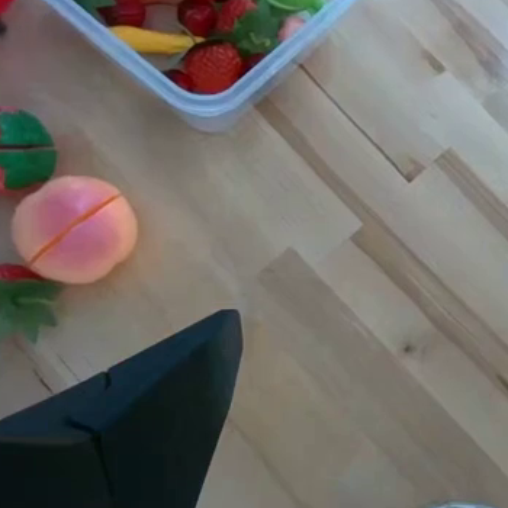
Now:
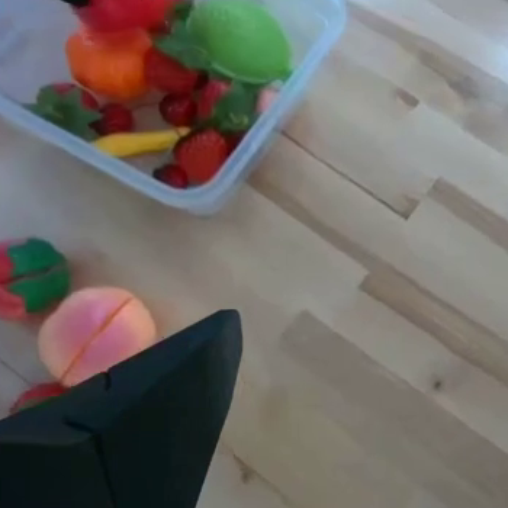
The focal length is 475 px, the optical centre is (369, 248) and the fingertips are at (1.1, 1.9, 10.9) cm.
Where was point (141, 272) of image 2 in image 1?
[132, 172]
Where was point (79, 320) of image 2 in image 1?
[59, 207]
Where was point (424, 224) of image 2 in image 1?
[426, 190]
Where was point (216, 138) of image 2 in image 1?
[233, 54]
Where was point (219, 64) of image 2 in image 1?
out of view
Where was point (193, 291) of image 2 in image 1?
[182, 203]
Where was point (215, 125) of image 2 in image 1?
[234, 41]
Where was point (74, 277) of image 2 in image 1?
[60, 162]
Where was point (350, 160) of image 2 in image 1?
[364, 110]
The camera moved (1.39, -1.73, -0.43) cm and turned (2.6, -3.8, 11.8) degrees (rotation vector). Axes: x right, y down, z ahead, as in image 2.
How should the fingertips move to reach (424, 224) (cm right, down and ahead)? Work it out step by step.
Match in image 1: (426, 190)
Lens distortion: small
Corrected for the turn = (426, 190) rotated by (-2.6, 3.8, -11.8) degrees = (447, 197)
Parallax in y = 197 - 224 = -27 px
Pixels from centre = 197 - 248 = -51 px
Depth = (focal length * move down - pixels from centre * move ahead) / parallax = (475 * (-1.73) - (-51) * (-0.43)) / (-27) = (-821.75 - 21.93) / (-27) = -843.68 / (-27) = 31.2 cm
Right of the camera = (x - centre x) * depth / focal length = (424 - 369) * 31.2 / 475 = 3.6 cm
Down from the camera = (y - centre y) * depth / focal length = (224 - 248) * 31.2 / 475 = -1.6 cm
From the fingertips = (right, down, depth) - fingertips = (3.6, -1.6, 31.2) - (1.1, 1.9, 10.9) = (2.5, -3.5, 20.3) cm
Would the fingertips close on that exact spot? no
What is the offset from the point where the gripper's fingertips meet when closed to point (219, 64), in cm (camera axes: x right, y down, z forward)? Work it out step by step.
Match in image 1: out of view, so can't triangulate
Estimated depth ≈ 30.1 cm
Right of the camera ≈ -9.6 cm
Down from the camera ≈ -11.8 cm
From the fingertips = (right, down, depth) - fingertips = (-9.6, -11.8, 30.1) - (1.1, 1.9, 10.9) = (-10.7, -13.7, 19.2) cm
Would the fingertips close on that exact spot? no
